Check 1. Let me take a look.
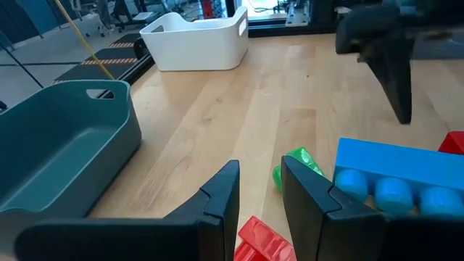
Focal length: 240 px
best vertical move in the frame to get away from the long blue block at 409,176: up
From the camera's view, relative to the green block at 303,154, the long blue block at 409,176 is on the right.
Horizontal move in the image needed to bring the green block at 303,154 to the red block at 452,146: right.
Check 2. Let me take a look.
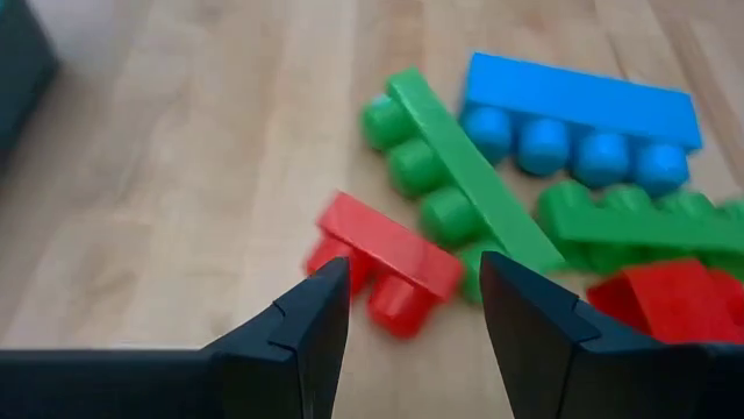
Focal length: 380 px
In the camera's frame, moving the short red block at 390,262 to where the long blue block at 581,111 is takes 4.1in right, 2.9in up and 2.0in forward.
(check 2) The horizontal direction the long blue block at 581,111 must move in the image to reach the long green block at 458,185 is left.
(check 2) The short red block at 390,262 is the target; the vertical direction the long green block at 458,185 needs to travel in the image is down.
